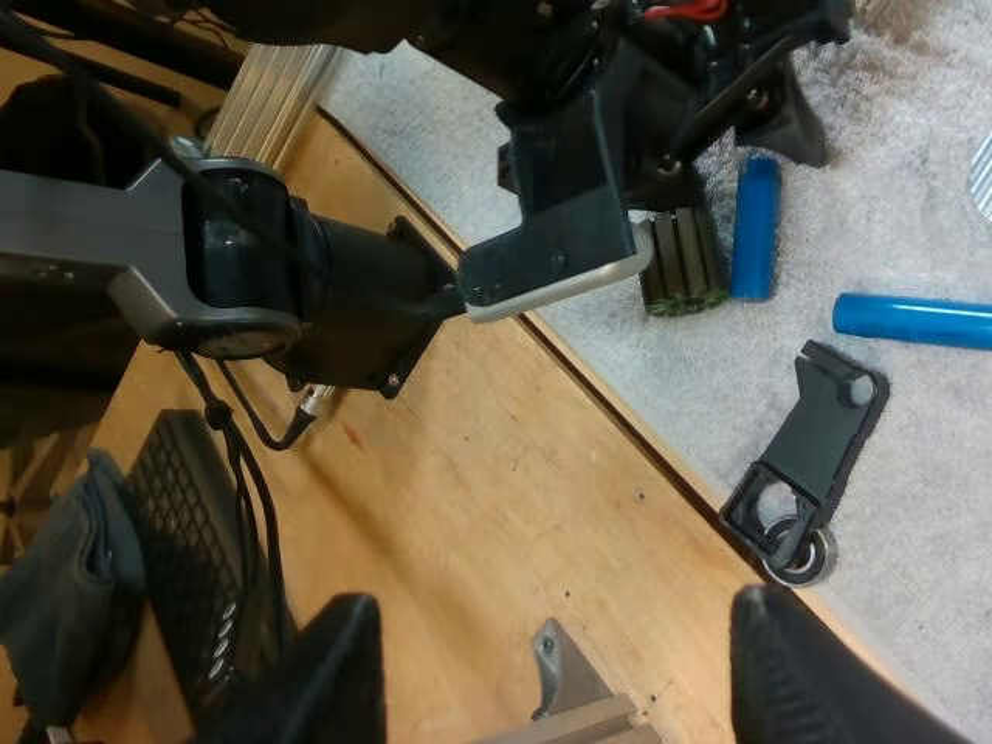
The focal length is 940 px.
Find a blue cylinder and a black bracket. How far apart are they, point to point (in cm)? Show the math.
Blue cylinder: pixel (904, 318), depth ≈ 38.5 cm
Black bracket: pixel (811, 456), depth ≈ 40.6 cm
Difference across the image ≈ 6.5 cm
Depth difference = 40.6 - 38.5 = 2.1 cm
Distance = √(difference across the image² + depth difference²) = √(6.5² + 2.1²) = 6.8 cm
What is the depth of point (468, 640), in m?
0.538
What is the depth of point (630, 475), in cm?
47.9
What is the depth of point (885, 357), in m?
0.403
